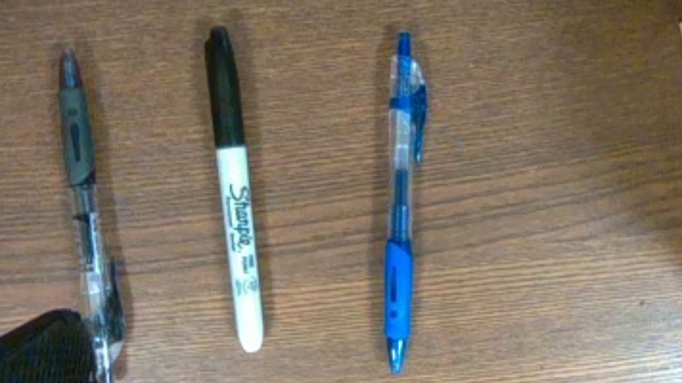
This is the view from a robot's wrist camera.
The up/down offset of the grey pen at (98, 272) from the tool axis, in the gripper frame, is 99 mm down.
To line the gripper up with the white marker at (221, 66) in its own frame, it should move 76 mm left and 21 mm down.
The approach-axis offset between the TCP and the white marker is 173 mm.
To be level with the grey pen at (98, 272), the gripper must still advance 134 mm.
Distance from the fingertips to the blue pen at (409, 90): 176 mm.
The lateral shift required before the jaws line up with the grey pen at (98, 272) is 127 mm left.
